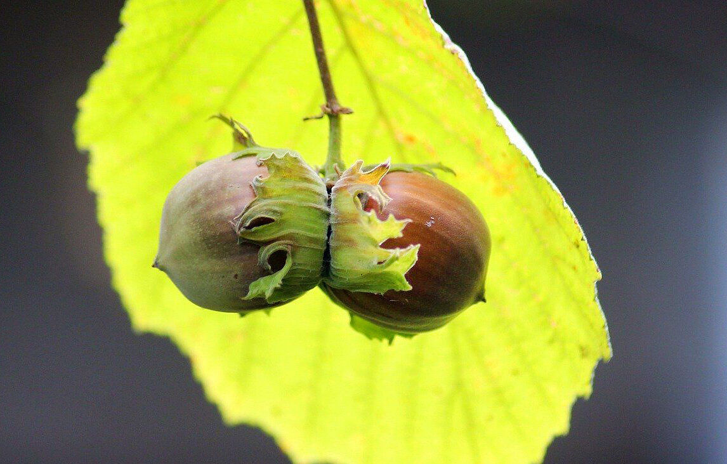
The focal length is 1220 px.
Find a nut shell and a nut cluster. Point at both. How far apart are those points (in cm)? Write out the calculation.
Nut shell: pixel (436, 256), depth ≈ 12.8 cm
Nut cluster: pixel (325, 238), depth ≈ 12.8 cm
Offset across the image ≈ 1.2 cm
Depth offset = 12.8 − 12.8 = 0.0 cm
Distance = √(offset across the image² + depth offset²) = √(1.2² + 0.0²) = 1.2 cm
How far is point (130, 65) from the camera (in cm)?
15.8
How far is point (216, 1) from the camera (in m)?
0.16
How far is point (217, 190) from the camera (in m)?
0.12
